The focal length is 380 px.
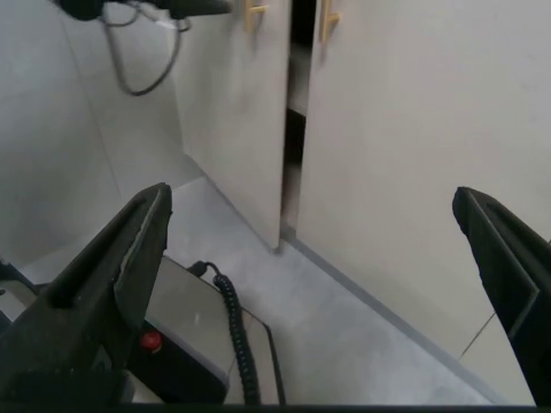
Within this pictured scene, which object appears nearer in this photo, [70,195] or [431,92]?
[431,92]

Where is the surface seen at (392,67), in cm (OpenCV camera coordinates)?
(15.0, -17.9, 47.0)

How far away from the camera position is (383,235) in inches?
24.77

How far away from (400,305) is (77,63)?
2.641 feet

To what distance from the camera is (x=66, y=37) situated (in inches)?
28.90

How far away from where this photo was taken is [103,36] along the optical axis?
778mm

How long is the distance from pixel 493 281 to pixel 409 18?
41.3 centimetres

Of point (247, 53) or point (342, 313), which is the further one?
point (342, 313)

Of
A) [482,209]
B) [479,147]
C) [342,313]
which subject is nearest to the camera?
[482,209]

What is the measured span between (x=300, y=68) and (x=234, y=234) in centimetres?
51.5

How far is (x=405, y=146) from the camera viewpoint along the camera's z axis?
1.676 feet

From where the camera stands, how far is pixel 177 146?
104.8 centimetres

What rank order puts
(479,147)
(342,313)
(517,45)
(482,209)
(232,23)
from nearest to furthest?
(482,209), (517,45), (479,147), (232,23), (342,313)

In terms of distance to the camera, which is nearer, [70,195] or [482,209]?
[482,209]

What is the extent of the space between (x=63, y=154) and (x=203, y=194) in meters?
0.377

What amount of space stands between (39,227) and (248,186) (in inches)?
20.29

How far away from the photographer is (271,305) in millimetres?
840

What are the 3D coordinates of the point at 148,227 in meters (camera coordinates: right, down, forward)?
(-0.036, 0.006, 0.107)

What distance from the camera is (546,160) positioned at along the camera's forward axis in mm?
383

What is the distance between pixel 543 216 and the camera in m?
0.412

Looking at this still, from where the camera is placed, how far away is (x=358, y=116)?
1.803 ft

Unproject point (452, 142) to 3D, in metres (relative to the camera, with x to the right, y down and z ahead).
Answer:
(0.223, -0.079, 0.455)

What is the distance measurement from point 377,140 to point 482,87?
0.170 metres
